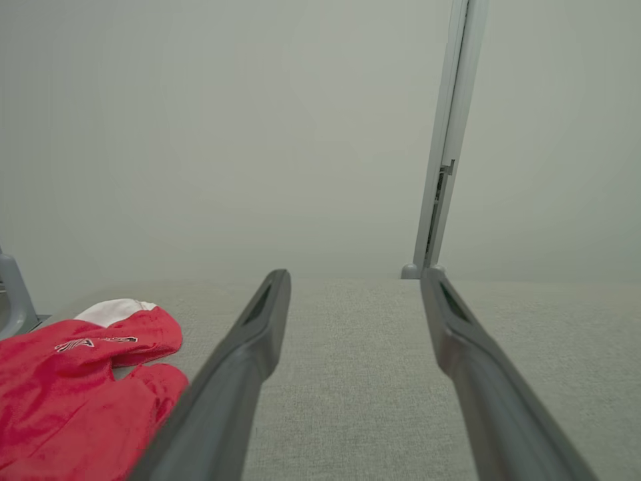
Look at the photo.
Q1. What is the direct line distance between the surface at 56,413 and the surface at 366,414? In cm, please. Just the number.
A1. 22.1

Q2. the camera and the surface at 259,349 more than 18 cm apart?
A2. No

Q3. In this image, which is closer: the surface at 488,111 or the surface at 89,463?
A3. surface at 89,463

Q4. What distance is the surface at 366,414 from the camera at? In cm, please. Just the number.
A4. 23.9

Q5. What's the depth to the surface at 343,264? In cm, please. Just the number.
A5. 79.8

Q6. how far between the surface at 89,463 and the surface at 320,216
In cm, please. Just the number.
A6. 60.8

Q7. distance camera the surface at 320,216
In cm, please. Just the number.
A7. 75.6

